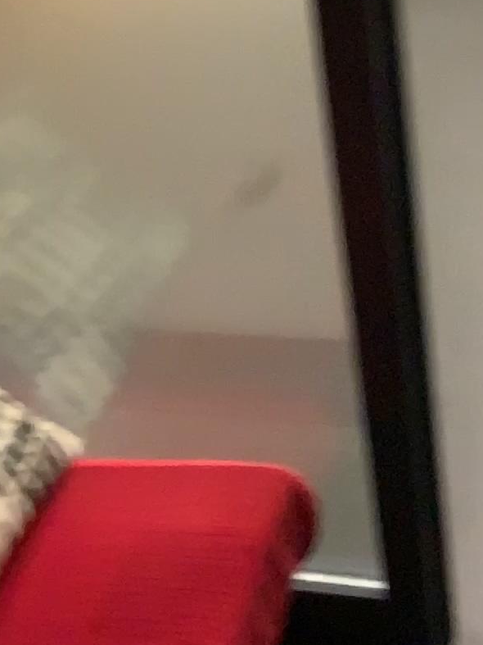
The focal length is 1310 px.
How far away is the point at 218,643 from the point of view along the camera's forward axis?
1452mm

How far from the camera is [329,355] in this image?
181 centimetres

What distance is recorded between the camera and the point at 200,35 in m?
1.45

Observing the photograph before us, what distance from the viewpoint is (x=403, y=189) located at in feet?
4.80

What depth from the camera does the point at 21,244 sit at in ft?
5.86

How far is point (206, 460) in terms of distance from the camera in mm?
1741

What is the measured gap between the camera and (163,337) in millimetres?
1889

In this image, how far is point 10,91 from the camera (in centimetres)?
160

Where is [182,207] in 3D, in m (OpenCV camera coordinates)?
(-0.08, -0.14, 1.67)

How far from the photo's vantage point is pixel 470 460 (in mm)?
2132
